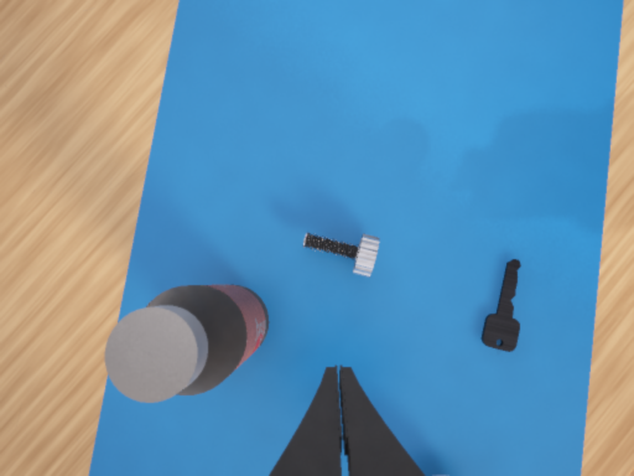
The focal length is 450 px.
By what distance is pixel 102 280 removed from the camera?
0.275 m

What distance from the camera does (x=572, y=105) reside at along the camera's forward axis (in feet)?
0.913

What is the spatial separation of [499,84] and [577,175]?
72 mm

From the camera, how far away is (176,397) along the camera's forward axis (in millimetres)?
266

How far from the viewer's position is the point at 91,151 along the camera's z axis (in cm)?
28.3

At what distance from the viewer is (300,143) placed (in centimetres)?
28.0

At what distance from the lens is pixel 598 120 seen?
27.7cm

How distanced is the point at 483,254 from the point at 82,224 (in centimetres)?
24.4

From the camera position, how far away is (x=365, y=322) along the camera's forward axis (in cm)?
26.8

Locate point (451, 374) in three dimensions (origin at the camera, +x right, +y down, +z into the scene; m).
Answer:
(0.078, 0.080, 0.264)

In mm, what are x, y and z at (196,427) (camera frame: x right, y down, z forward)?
(-70, 110, 264)

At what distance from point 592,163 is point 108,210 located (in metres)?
0.296

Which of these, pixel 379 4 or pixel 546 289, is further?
pixel 379 4

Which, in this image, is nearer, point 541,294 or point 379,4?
point 541,294

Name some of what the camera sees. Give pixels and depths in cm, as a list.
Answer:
- key (503, 316): 26.3 cm
- bolt (357, 252): 25.6 cm
- bottle (185, 341): 14.5 cm

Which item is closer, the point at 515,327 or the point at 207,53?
the point at 515,327

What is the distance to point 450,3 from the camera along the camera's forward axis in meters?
0.287

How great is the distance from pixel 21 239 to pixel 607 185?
1.173 ft
